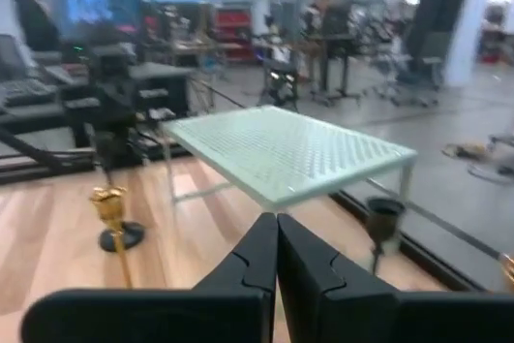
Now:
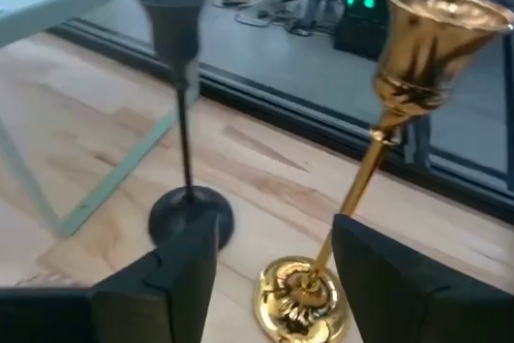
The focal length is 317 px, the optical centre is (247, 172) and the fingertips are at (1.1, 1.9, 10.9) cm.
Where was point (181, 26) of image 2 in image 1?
[384, 223]
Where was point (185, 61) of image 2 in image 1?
[382, 241]
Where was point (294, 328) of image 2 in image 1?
out of view
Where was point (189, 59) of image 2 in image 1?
[385, 240]
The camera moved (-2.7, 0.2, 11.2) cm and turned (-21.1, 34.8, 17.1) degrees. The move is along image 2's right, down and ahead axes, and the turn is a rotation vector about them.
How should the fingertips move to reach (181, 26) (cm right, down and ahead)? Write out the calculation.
In image 1: (384, 223)
Lens distortion: small
Corrected for the turn = (384, 223) rotated by (21.1, -34.8, -17.1) degrees = (175, 91)
Shift in y = 91 - 26 = 65 px
Pixels from centre = 91 - 172 = -81 px
Depth = (focal length * move down - pixels from centre * move ahead) / shift = (317 * 0.2 - (-81) * 11.2) / 65 = (63.4 - (-907.2)) / 65 = 970.6 / 65 = 14.9 cm
Right of the camera = (x - centre x) * depth / focal length = (181 - 247) * 14.9 / 317 = -3.1 cm
Down from the camera = (y - centre y) * depth / focal length = (26 - 172) * 14.9 / 317 = -6.9 cm
Offset = (right, down, depth) - fingertips = (-3.1, -6.9, 14.9) - (1.1, 1.9, 10.9) = (-4.2, -8.8, 4.0) cm
Would closing now pinch that exact spot? no
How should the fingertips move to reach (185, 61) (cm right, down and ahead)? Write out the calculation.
In image 1: (382, 241)
Lens distortion: small
Corrected for the turn = (382, 241) rotated by (21.1, -34.8, -17.1) degrees = (178, 109)
Shift in y = 109 - 61 = 48 px
Pixels from centre = 109 - 172 = -63 px
Depth = (focal length * move down - pixels from centre * move ahead) / shift = (317 * 0.2 - (-63) * 11.2) / 48 = (63.4 - (-705.6)) / 48 = 769 / 48 = 16.0 cm
Right of the camera = (x - centre x) * depth / focal length = (185 - 247) * 16.0 / 317 = -3.1 cm
Down from the camera = (y - centre y) * depth / focal length = (61 - 172) * 16.0 / 317 = -5.6 cm
Offset = (right, down, depth) - fingertips = (-3.1, -5.6, 16.0) - (1.1, 1.9, 10.9) = (-4.2, -7.5, 5.1) cm
Would closing now pinch that exact spot? no
